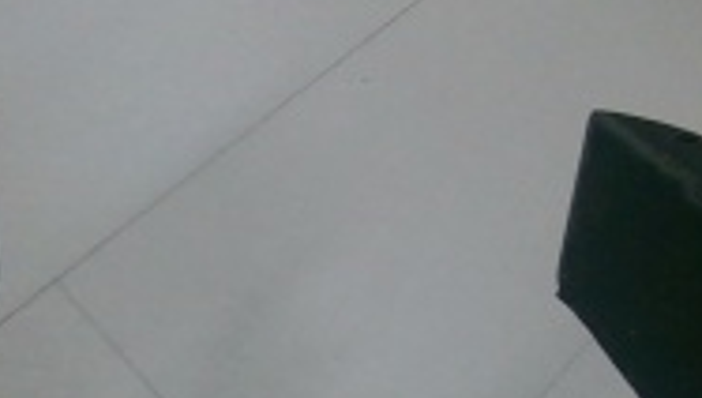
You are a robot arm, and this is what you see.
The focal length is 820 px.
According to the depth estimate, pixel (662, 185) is 4 in from the camera.
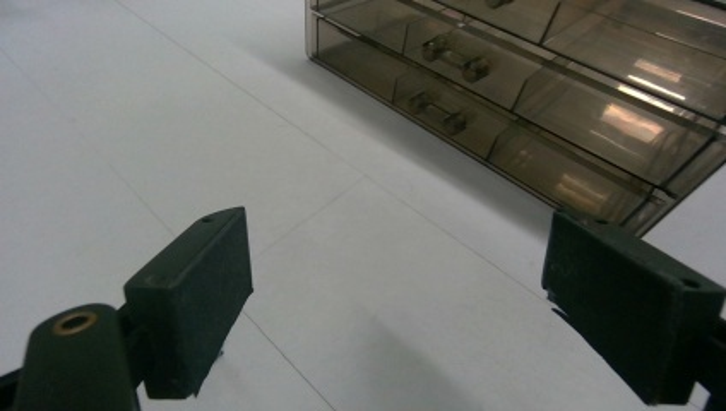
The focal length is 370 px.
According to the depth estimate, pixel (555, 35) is 6 in from the camera.
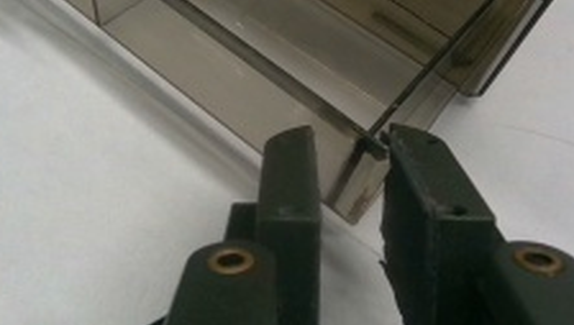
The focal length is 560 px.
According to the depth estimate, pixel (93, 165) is 5 in from the camera.
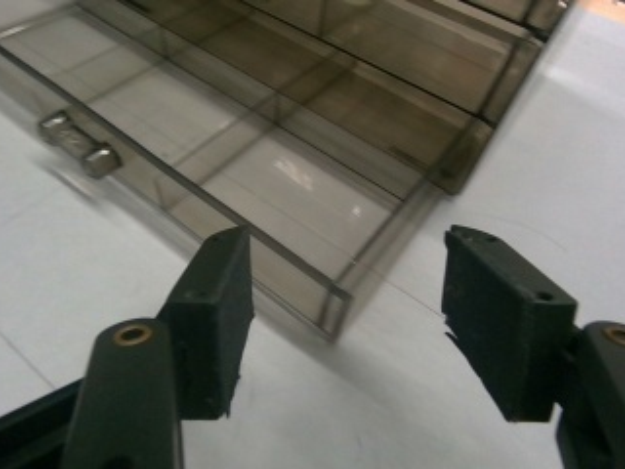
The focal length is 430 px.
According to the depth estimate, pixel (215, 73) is 8 in from the camera.
